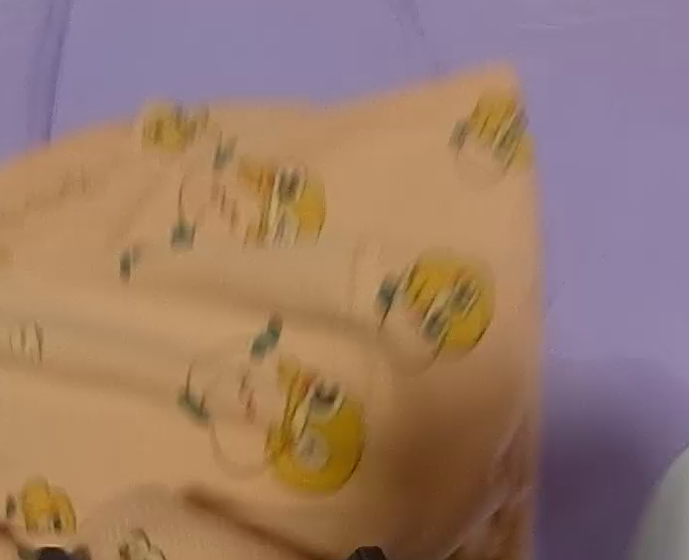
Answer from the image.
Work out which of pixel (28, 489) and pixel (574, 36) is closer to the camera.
Should be pixel (28, 489).

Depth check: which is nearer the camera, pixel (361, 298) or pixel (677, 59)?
That's pixel (361, 298).

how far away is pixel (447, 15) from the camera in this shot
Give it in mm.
Roughly 213 mm.

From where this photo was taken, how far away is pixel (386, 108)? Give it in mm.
175 mm, roughly.

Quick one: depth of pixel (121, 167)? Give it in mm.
Its depth is about 199 mm.

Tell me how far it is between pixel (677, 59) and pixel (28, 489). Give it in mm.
I'd say 250 mm.

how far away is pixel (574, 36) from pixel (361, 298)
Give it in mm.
They're about 135 mm apart.

